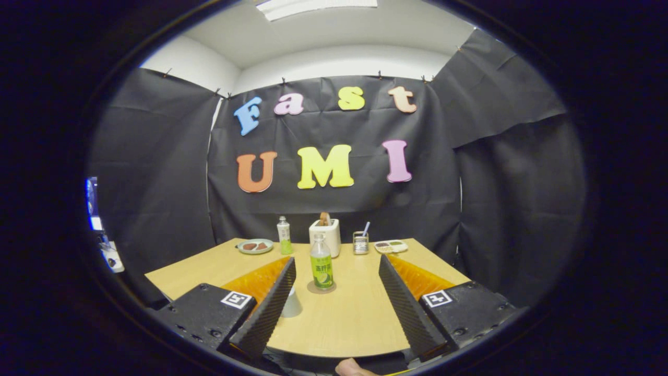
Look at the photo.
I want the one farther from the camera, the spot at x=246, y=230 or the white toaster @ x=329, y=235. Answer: the spot at x=246, y=230
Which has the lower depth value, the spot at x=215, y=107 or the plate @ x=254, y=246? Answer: the plate @ x=254, y=246
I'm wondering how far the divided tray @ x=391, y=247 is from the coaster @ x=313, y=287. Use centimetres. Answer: 43.0 centimetres
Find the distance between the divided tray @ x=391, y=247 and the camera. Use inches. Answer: 28.0 inches
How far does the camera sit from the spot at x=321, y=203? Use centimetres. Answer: 94.9 centimetres
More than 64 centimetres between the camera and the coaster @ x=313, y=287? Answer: no
